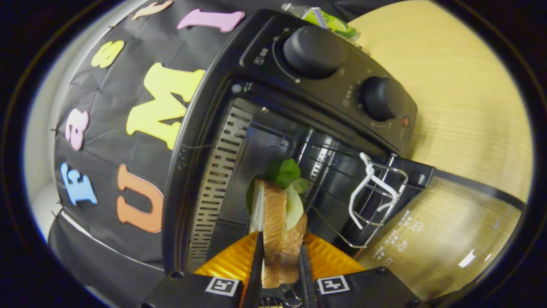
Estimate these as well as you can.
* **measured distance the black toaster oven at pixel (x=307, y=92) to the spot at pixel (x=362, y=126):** 0.044 meters
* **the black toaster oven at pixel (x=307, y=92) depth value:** 0.084 meters
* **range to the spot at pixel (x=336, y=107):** 0.091 meters
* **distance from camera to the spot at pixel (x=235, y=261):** 0.085 meters
